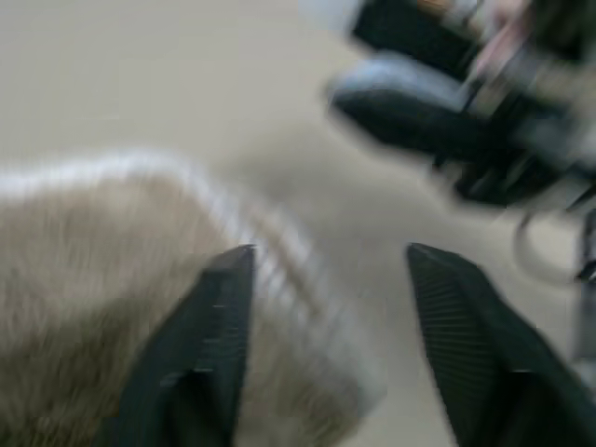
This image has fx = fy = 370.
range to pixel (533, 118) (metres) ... 0.148
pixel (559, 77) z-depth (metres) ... 0.148
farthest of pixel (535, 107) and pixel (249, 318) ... pixel (535, 107)
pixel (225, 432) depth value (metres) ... 0.069
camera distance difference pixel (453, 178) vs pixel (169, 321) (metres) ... 0.092
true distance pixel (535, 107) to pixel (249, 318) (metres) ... 0.142
